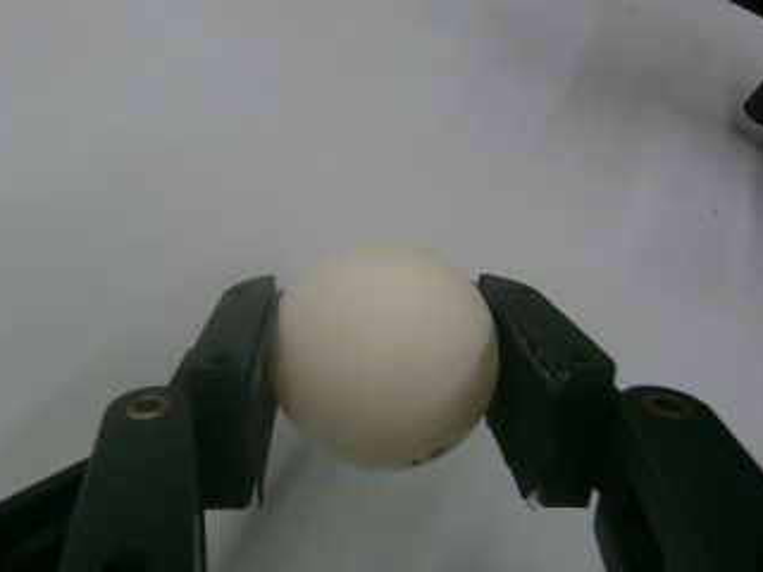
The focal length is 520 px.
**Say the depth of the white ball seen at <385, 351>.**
About 6.9 centimetres.

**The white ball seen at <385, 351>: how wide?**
About 3.3 centimetres.

